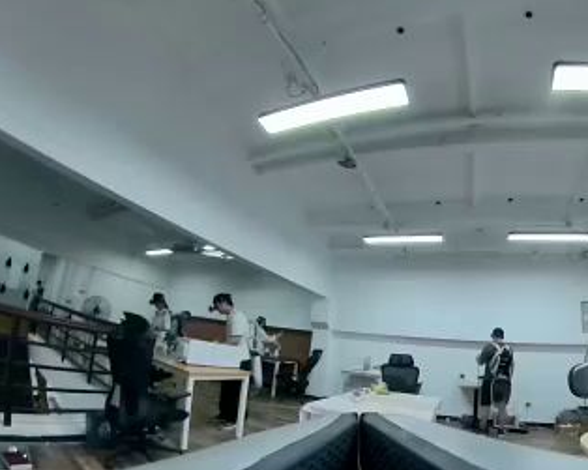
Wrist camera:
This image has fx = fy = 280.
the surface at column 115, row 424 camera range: 1.66 m.
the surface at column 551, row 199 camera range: 3.28 m.
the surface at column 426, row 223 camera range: 4.39 m.
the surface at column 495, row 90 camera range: 2.26 m.
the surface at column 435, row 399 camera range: 2.17 m.
